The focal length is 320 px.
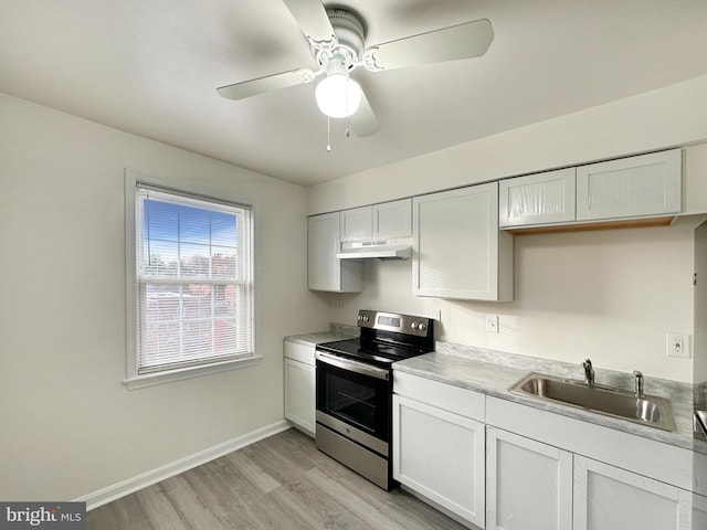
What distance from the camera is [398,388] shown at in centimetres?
221

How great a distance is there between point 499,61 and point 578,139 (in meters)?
0.74

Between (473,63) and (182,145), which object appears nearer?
(473,63)

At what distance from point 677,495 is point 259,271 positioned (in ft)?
9.48

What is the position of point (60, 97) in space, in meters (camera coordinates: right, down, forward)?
(-1.64, -0.93, 1.78)

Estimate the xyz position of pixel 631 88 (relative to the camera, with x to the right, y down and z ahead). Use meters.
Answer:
(1.36, -0.86, 1.55)

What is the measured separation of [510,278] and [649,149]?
1.00m

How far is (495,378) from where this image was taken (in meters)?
1.97

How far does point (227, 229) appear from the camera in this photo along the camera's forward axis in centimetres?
278

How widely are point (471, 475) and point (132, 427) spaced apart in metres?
2.26

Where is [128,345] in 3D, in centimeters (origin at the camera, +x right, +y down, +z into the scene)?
(-155, 55, 219)

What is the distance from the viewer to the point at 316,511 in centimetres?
205

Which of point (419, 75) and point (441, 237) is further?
point (441, 237)

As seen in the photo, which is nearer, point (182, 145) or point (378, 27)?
point (378, 27)

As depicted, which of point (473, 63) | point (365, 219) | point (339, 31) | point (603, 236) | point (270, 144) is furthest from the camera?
point (365, 219)

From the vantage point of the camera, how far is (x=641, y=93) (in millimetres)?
1585

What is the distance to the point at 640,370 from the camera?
180cm

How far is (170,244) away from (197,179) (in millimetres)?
566

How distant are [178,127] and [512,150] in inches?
85.3

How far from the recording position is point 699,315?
1.48 meters

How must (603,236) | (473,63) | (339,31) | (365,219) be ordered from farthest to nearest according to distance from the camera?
(365,219) > (603,236) > (473,63) > (339,31)

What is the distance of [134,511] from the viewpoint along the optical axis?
6.63 feet

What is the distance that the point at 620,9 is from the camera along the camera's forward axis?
1113 millimetres
